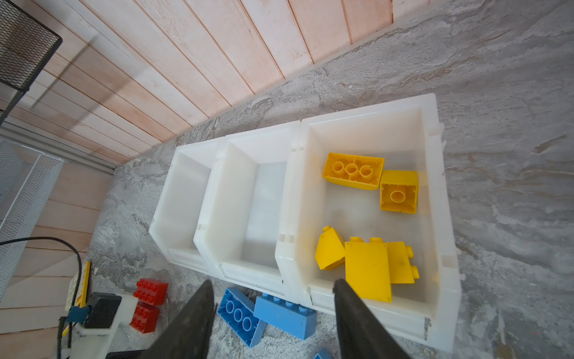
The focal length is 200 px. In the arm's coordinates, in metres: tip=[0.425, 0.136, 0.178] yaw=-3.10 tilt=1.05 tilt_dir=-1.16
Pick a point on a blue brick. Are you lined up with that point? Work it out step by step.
Blue brick: at (236, 307)
Going straight down, the gripper lands at: (350, 287)
Error right in the image ~ -0.139 m
Error up in the image ~ -0.021 m
Image right, in the arm's axes = (cos(yaw), sin(yaw)) = (cos(-3.10), sin(-3.10)) = (-0.999, -0.042)
Image up, in the arm's axes = (-sin(yaw), cos(yaw)) = (0.042, -0.999)
Move = error right * image right + error up * image up = -0.139 * (-0.999, -0.042) + (-0.021) * (0.042, -0.999) = (0.138, 0.027) m
New position = tip + move = (0.425, 0.136) + (0.138, 0.027) = (0.563, 0.163) m
Distance to move = sqrt(0.138**2 + 0.027**2) = 0.141 m
Lined up (within 0.02 m)? 0.141 >= 0.02, so no
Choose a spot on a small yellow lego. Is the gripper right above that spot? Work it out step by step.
Small yellow lego: at (329, 255)
Going straight down, the gripper lands at: (350, 287)
Error right in the image ~ -0.007 m
Error up in the image ~ 0.027 m
Image right, in the arm's axes = (cos(yaw), sin(yaw)) = (cos(-3.10), sin(-3.10)) = (-0.999, -0.042)
Image up, in the arm's axes = (-sin(yaw), cos(yaw)) = (0.042, -0.999)
Move = error right * image right + error up * image up = -0.007 * (-0.999, -0.042) + 0.027 * (0.042, -0.999) = (0.008, -0.027) m
New position = tip + move = (0.425, 0.136) + (0.008, -0.027) = (0.433, 0.109) m
Distance to move = sqrt(0.008**2 + (-0.027)**2) = 0.028 m
Lined up (within 0.02 m)? 0.028 >= 0.02, so no
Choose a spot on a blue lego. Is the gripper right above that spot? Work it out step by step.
Blue lego: at (288, 316)
Going straight down, the gripper lands at: (350, 287)
Error right in the image ~ -0.060 m
Error up in the image ~ -0.026 m
Image right, in the arm's axes = (cos(yaw), sin(yaw)) = (cos(-3.10), sin(-3.10)) = (-0.999, -0.042)
Image up, in the arm's axes = (-sin(yaw), cos(yaw)) = (0.042, -0.999)
Move = error right * image right + error up * image up = -0.060 * (-0.999, -0.042) + (-0.026) * (0.042, -0.999) = (0.059, 0.028) m
New position = tip + move = (0.425, 0.136) + (0.059, 0.028) = (0.484, 0.164) m
Distance to move = sqrt(0.059**2 + 0.028**2) = 0.065 m
Lined up (within 0.02 m)? 0.065 >= 0.02, so no
